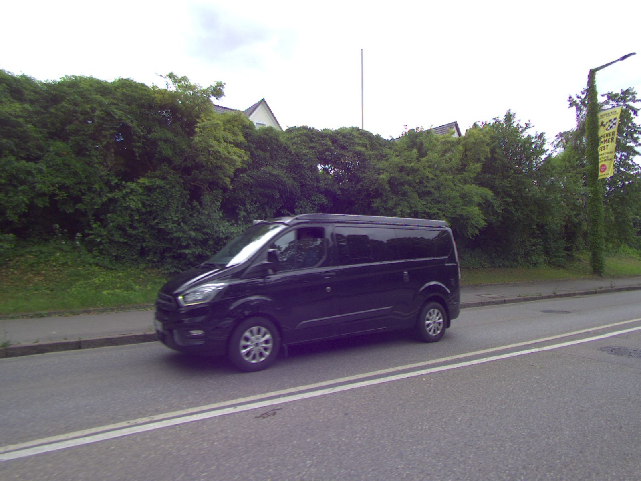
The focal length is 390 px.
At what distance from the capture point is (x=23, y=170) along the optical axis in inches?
371

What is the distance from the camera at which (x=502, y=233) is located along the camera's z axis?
20150 mm

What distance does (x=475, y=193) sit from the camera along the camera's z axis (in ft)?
51.3

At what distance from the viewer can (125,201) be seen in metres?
10.6

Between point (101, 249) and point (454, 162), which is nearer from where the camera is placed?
point (101, 249)

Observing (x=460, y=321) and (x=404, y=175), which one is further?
(x=404, y=175)

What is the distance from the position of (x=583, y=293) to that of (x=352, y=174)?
9.17 meters

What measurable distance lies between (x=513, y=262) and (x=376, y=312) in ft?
55.2

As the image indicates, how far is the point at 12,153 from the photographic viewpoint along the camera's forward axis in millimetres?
9560

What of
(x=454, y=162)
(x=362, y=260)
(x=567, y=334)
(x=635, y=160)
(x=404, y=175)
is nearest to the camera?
(x=362, y=260)

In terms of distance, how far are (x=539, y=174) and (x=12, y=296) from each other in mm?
19757

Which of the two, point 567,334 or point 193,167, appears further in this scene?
point 193,167

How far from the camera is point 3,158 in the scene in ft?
30.2

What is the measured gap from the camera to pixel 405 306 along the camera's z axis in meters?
6.45

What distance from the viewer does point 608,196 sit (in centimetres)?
2237

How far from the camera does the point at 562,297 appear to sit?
13093 millimetres

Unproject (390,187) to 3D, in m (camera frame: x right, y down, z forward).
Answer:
(2.56, -1.87, 14.61)

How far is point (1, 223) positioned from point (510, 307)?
1362cm

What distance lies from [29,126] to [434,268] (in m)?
10.1

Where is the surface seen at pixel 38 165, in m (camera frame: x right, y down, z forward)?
(-6.92, -1.76, 9.53)

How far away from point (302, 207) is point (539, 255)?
15.3m

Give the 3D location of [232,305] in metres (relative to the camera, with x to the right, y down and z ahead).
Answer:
(-1.35, 0.95, 5.97)

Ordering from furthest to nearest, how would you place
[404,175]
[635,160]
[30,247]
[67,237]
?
[635,160] → [404,175] → [67,237] → [30,247]
